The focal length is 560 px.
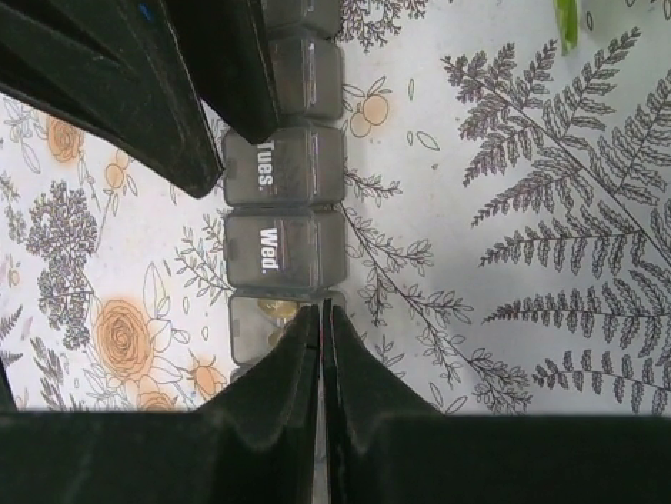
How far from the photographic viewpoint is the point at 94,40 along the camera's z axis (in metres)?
0.13

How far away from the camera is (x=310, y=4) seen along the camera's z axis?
0.572 ft

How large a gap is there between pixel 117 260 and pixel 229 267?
0.297ft

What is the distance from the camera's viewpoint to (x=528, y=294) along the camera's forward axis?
170 millimetres

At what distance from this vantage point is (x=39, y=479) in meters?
0.03

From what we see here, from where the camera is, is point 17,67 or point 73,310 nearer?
point 17,67

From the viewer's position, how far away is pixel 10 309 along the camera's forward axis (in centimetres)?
31.0

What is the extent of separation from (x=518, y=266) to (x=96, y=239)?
7.74 inches

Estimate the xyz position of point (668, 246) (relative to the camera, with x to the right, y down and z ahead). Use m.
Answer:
(0.089, -0.002, 0.151)

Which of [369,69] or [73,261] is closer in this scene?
[369,69]

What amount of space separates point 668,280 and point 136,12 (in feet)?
0.49

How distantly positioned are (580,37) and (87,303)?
24.1 centimetres

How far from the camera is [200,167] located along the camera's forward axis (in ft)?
0.48

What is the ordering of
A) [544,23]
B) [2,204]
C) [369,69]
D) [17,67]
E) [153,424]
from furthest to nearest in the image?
[2,204] > [369,69] > [544,23] > [17,67] > [153,424]

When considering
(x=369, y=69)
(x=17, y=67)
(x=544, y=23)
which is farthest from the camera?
(x=369, y=69)

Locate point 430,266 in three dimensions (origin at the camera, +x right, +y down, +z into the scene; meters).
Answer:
(0.031, 0.005, 0.185)

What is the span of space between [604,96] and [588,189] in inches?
1.01

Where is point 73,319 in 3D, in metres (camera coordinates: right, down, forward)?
(-0.133, 0.034, 0.282)

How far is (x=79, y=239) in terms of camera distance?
10.80 inches

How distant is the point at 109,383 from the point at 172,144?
172mm

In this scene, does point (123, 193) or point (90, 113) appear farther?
point (123, 193)

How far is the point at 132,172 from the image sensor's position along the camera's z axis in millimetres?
251

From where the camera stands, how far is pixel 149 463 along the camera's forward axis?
3.6cm
